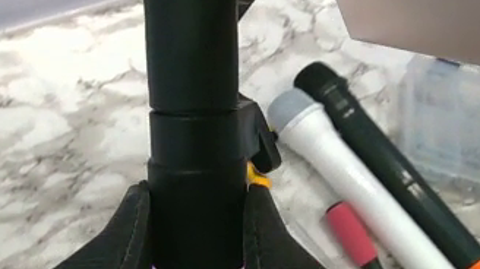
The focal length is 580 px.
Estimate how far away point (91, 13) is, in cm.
59.2
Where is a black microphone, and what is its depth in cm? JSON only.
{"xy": [318, 79], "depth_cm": 54.5}
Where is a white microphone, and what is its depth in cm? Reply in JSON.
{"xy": [299, 119], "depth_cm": 50.9}
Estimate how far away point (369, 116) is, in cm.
54.1
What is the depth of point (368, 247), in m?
0.476
